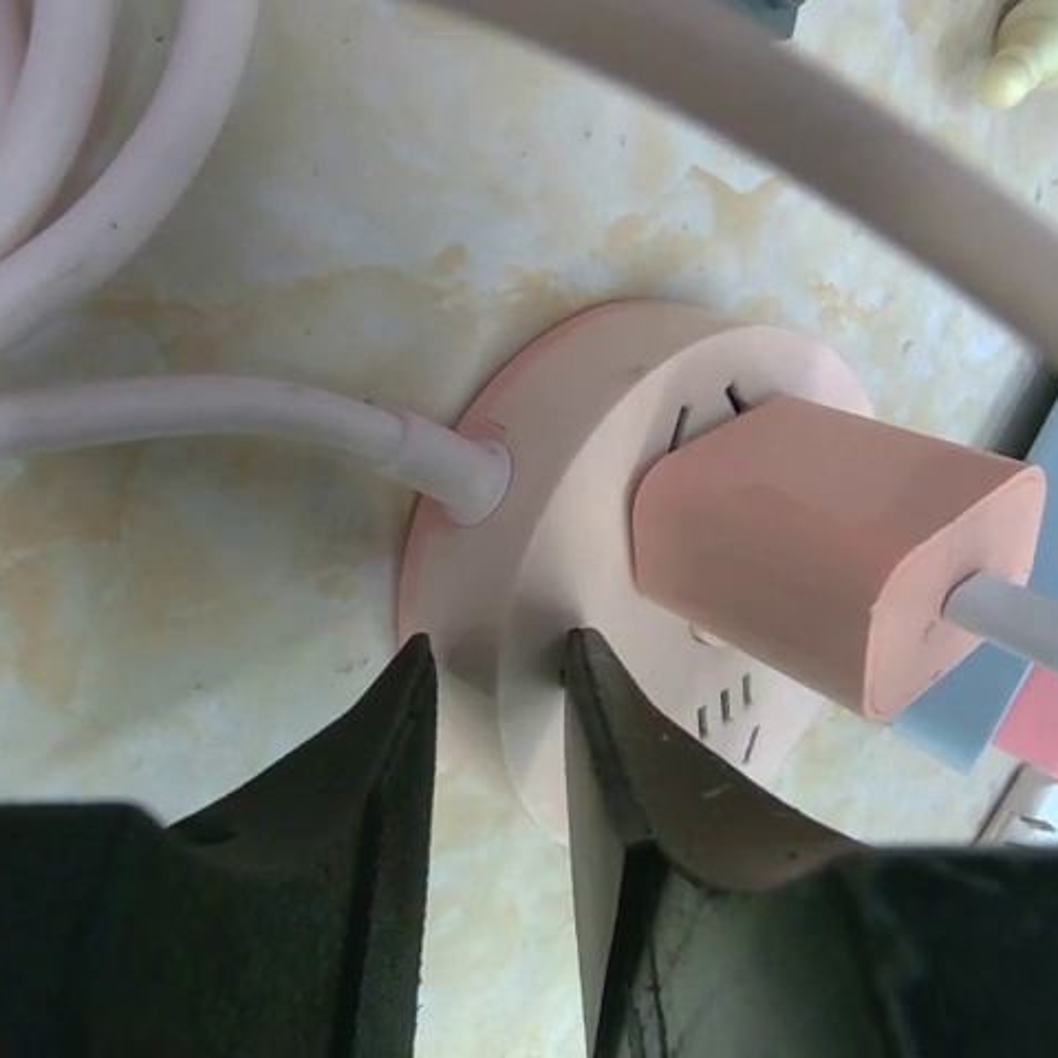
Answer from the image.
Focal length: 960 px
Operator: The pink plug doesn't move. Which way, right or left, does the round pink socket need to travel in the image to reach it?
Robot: right
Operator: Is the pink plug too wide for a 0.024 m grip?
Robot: Yes.
